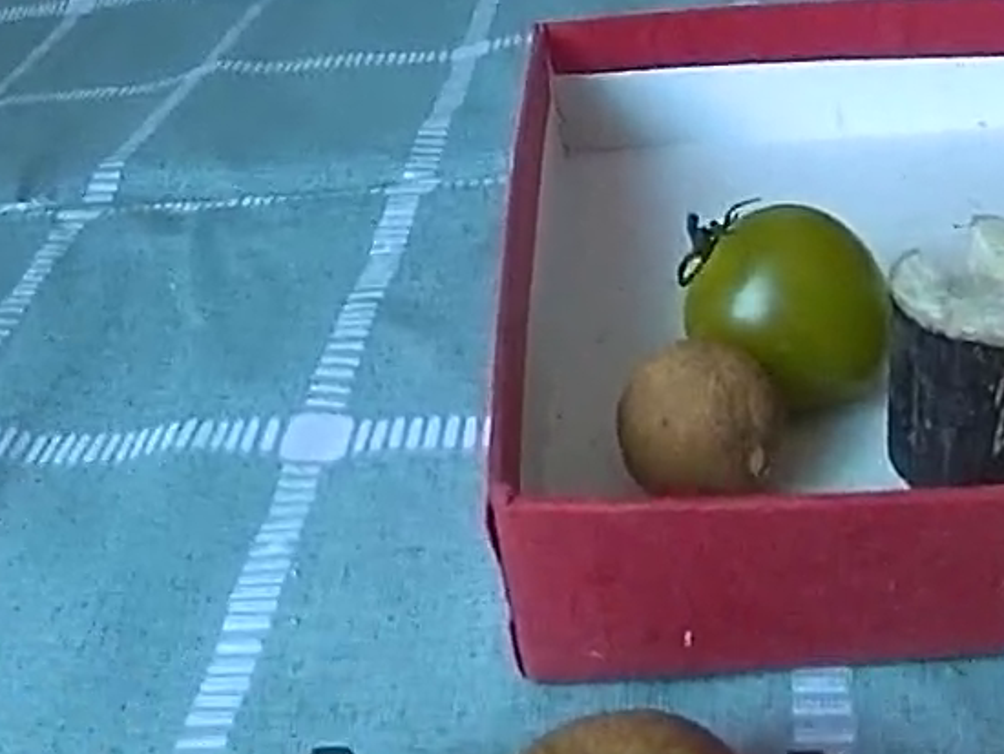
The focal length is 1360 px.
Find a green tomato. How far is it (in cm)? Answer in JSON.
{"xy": [778, 283], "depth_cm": 21.8}
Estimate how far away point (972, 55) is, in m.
0.32
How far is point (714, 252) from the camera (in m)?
0.23
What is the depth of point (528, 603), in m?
0.18
